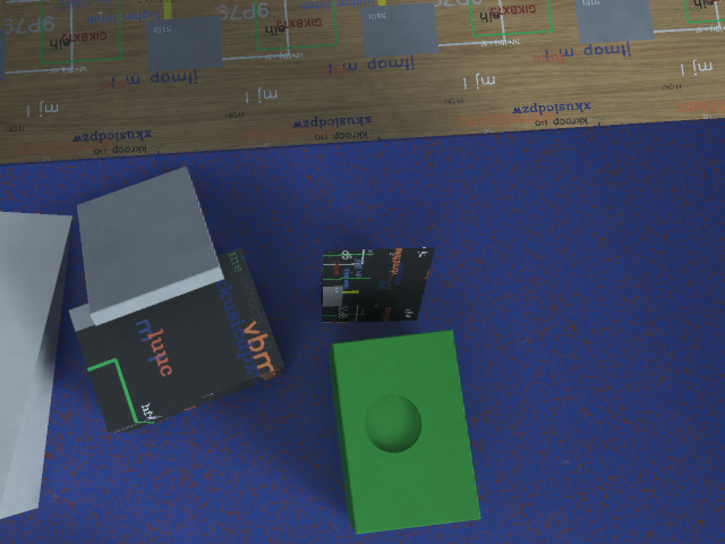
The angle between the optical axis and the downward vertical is 11°.
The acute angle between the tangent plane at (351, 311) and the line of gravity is 18°.
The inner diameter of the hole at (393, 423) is 1 in.
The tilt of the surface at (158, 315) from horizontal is 0°.
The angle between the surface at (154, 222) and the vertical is 50°.
